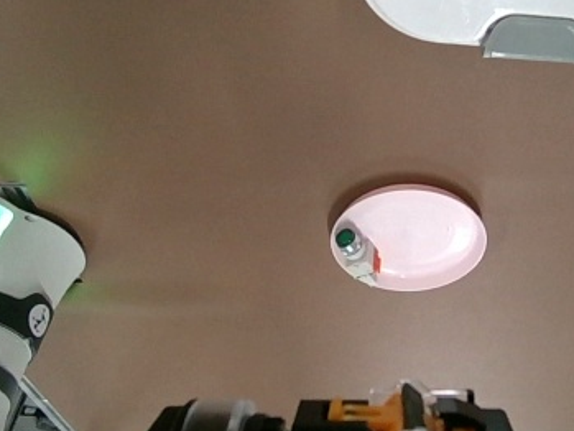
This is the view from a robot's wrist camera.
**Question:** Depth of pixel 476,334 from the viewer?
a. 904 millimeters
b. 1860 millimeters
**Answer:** a.

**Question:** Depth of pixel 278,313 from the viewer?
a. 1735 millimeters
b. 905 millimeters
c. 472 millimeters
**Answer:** b.

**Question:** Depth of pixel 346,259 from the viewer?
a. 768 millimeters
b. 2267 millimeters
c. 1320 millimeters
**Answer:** a.

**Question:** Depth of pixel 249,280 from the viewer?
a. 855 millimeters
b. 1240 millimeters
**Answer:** a.

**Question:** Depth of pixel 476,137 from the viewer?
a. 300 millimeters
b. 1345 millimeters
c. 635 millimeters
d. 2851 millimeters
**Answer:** c.

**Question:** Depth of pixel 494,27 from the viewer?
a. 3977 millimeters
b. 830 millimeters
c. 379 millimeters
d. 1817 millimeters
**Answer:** c.

